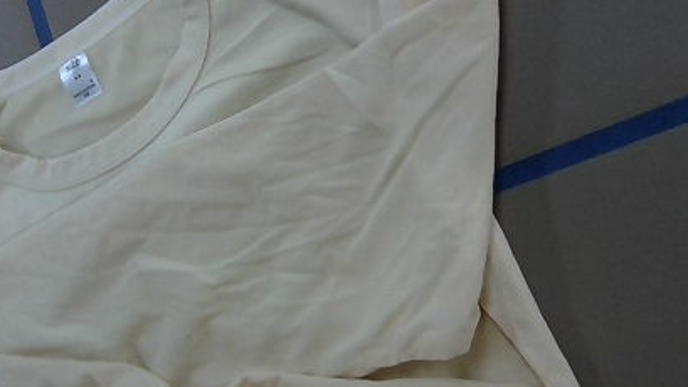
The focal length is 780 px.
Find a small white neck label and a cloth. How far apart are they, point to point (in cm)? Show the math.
Small white neck label: pixel (78, 78), depth ≈ 42.8 cm
Cloth: pixel (231, 268), depth ≈ 38.7 cm
Offset across the image ≈ 13.2 cm
Depth offset = 42.8 - 38.7 = 4.1 cm
Straight-line distance = √(offset across the image² + depth offset²) = √(13.2² + 4.1²) = 13.8 cm
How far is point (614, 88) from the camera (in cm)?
32.9
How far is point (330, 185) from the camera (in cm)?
36.7
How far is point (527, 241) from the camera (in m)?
0.340
